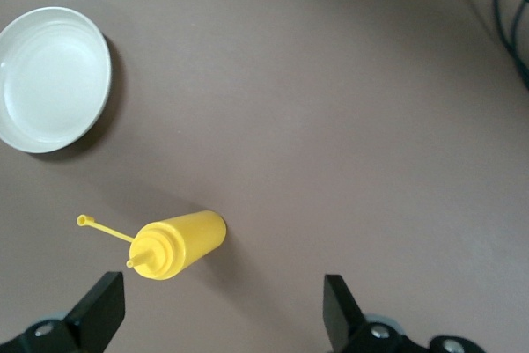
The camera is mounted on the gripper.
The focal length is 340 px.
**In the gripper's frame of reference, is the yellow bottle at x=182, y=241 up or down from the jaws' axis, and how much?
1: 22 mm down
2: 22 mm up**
1

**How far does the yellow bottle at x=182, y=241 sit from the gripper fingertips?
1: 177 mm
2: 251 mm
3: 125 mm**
3

